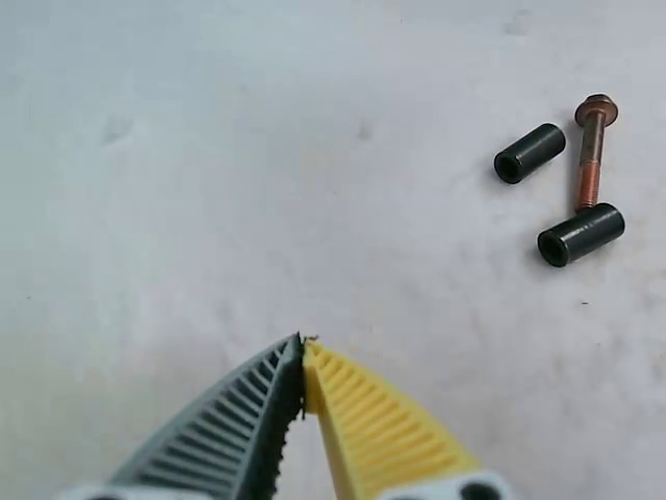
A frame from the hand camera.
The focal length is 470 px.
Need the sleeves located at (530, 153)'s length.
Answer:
around 37 mm
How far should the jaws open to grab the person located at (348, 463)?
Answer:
no person visible
